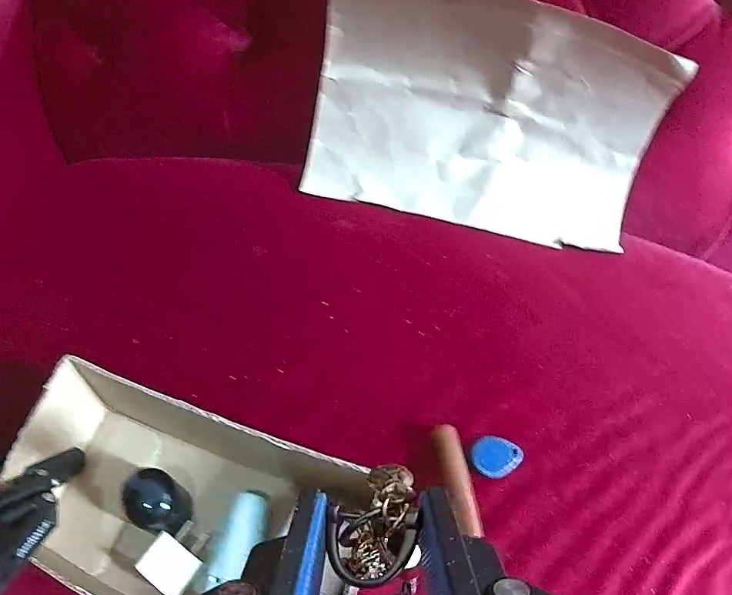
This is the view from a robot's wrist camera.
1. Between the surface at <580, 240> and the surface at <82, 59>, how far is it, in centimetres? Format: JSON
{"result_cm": 59.0}
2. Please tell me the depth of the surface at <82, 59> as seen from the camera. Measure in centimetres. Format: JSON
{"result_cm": 44.2}
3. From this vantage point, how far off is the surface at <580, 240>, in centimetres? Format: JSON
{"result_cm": 41.0}
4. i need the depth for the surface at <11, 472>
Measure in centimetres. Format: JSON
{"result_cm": 20.5}
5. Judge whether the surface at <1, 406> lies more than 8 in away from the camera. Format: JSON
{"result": true}
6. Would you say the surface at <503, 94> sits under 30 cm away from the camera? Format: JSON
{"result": false}
